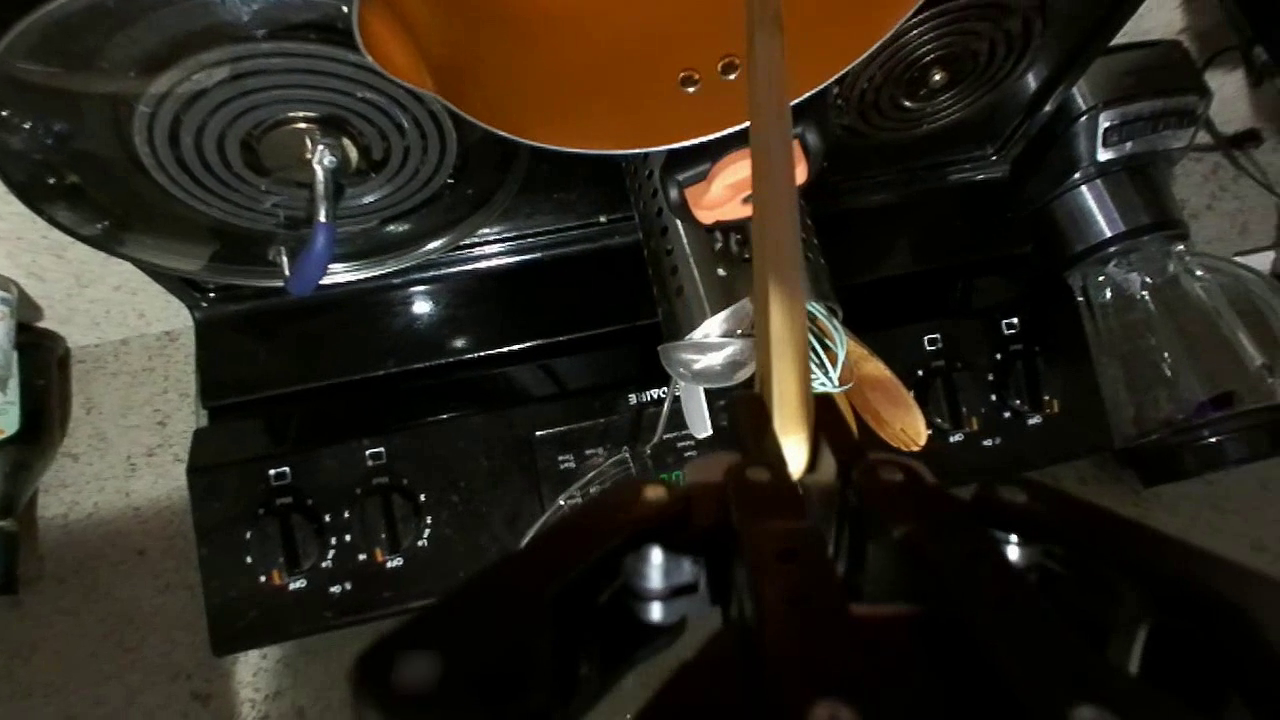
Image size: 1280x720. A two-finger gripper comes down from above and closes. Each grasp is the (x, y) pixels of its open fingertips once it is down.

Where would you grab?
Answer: [[280, 214], [345, 225]]

